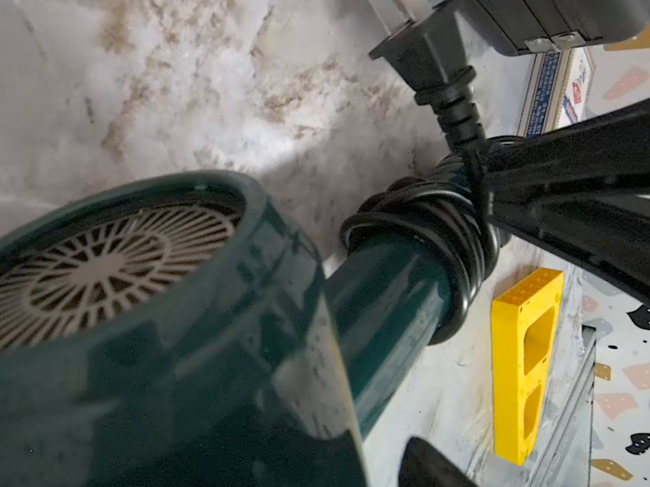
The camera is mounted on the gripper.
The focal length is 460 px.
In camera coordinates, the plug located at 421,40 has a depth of 0.145m.
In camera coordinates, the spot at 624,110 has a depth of 0.145m.
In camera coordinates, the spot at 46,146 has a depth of 0.086m.
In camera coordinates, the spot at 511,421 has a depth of 0.375m.
